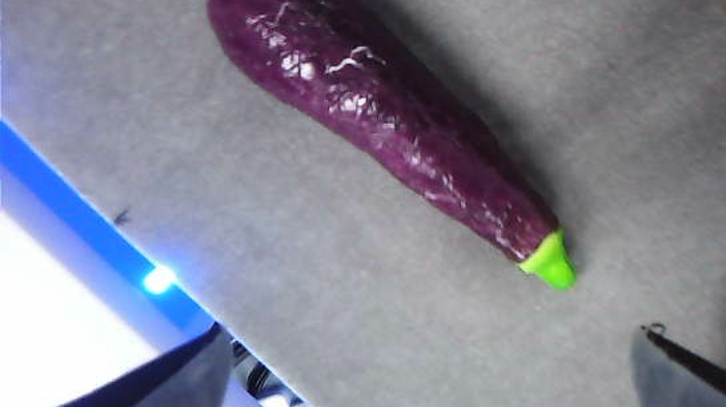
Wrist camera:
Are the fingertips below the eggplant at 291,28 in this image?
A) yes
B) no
A) yes
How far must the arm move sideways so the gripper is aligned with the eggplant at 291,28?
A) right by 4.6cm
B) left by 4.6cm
B) left by 4.6cm
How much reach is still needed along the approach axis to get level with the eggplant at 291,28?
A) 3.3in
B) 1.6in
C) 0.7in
A) 3.3in
